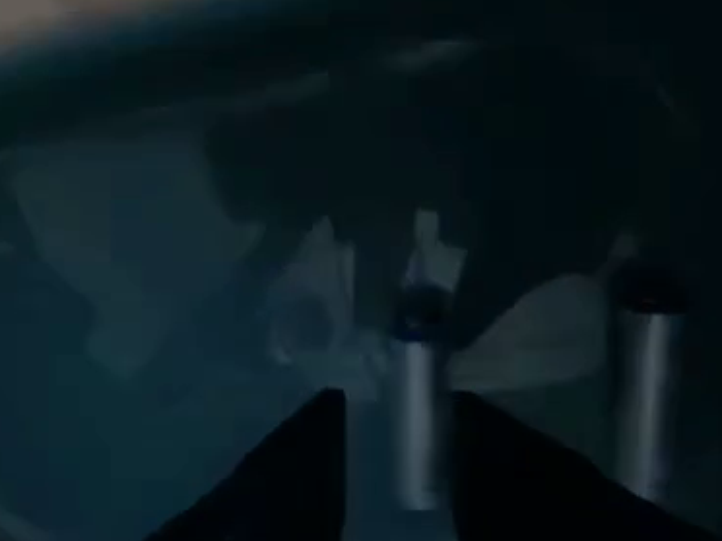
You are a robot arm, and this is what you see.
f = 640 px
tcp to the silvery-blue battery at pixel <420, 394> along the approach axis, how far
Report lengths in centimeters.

1.2 cm

